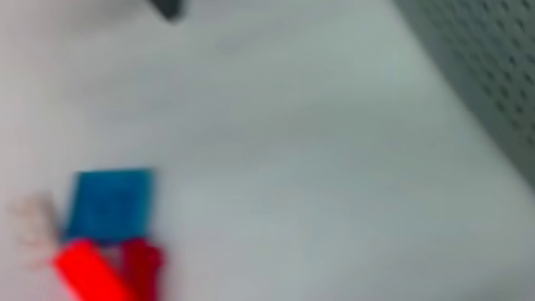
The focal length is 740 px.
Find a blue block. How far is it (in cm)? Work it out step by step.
Position in the image: (112, 203)
Edges: (74, 201), (149, 210)
Apparent span = √((149 - 74)² + (210 - 201)²) = 76 px
True span ≈ 3.4 cm
Depth = focal length × true span / apparent span = 740 × 3.4 / 76 = 33.1 cm
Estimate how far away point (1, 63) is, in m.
0.381
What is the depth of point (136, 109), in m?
0.362
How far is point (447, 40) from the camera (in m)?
0.329
